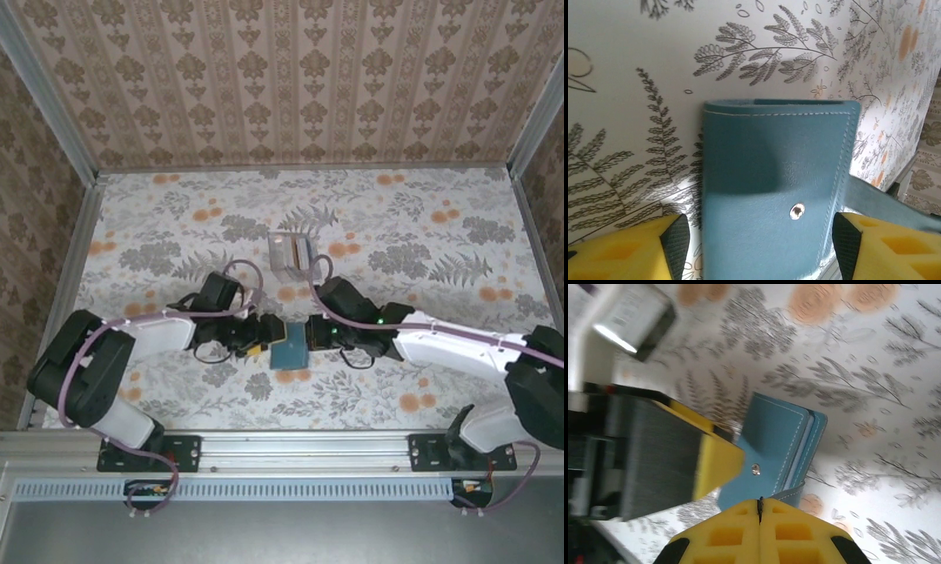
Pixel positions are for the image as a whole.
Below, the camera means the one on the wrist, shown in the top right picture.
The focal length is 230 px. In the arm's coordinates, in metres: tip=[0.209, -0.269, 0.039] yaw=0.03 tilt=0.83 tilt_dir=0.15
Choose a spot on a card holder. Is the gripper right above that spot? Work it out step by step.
Card holder: pixel (778, 181)
Spot straight below the gripper: (749, 216)
Offset right in the picture ≈ 0.012 m
Offset up in the picture ≈ 0.015 m
Picture right, in the arm's axes = (cos(yaw), sin(yaw)) = (cos(0.03), sin(0.03)) = (1.000, 0.030)
Picture up, in the arm's axes = (-sin(yaw), cos(yaw)) = (-0.030, 1.000)
Move = offset right × picture right + offset up × picture up = 0.012 × (1.000, 0.030) + 0.015 × (-0.030, 1.000) = (0.012, 0.015) m
Target = tip + move = (0.209, -0.269) + (0.012, 0.015) = (0.221, -0.254) m
Distance to move = √(0.012² + 0.015²) = 0.019 m
Lined up (within 0.02 m)? 0.019 < 0.02, so yes
